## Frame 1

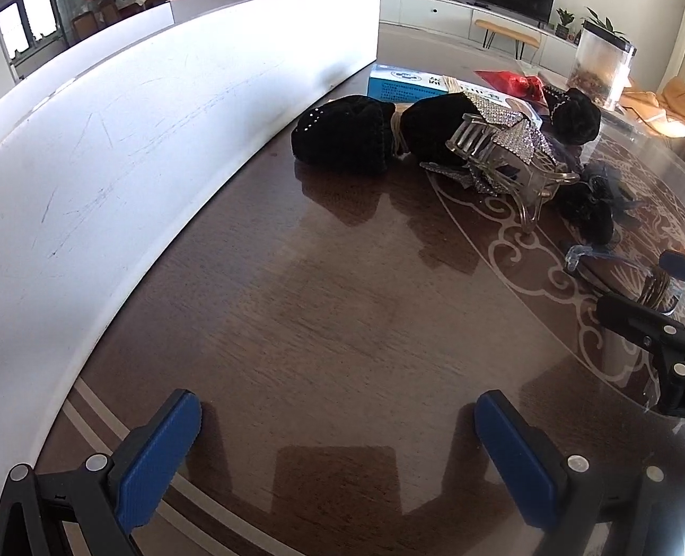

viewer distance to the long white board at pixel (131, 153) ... 4.3 inches
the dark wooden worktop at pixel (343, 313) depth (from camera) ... 5.3 inches
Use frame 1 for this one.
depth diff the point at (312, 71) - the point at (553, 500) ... 6.5 inches
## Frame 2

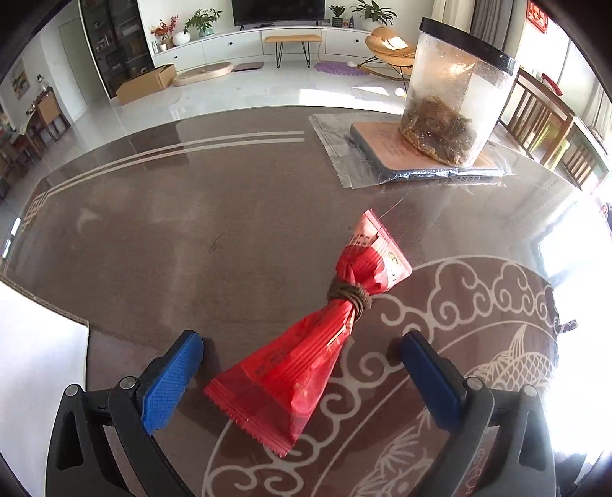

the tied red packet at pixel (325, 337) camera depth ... 3.6 inches
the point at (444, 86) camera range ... 4.3 inches
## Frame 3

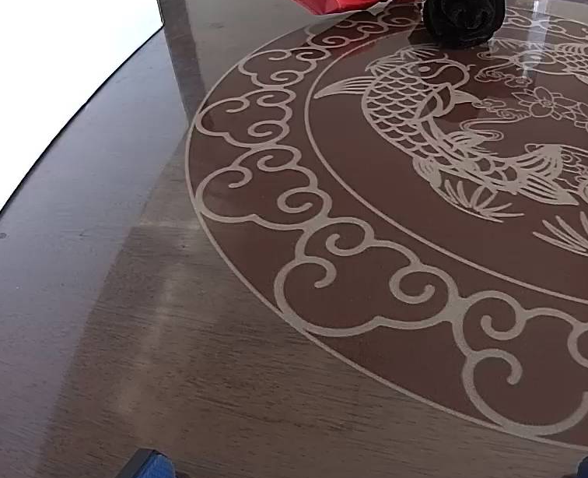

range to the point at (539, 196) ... 6.5 inches
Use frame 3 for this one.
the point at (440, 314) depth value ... 5.3 inches
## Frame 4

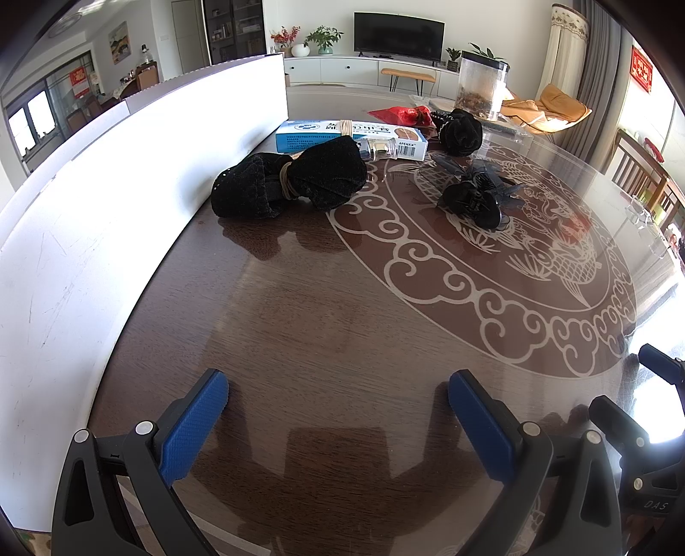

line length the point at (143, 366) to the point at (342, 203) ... 6.3 inches
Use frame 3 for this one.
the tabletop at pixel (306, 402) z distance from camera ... 4.8 inches
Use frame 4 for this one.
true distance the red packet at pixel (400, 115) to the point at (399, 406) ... 11.6 inches
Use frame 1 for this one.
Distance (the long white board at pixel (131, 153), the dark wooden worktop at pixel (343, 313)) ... 4.5 inches
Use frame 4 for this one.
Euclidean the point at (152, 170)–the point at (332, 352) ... 6.3 inches
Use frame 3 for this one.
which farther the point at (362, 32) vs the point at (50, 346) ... the point at (362, 32)
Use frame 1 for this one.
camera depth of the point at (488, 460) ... 3.9 inches
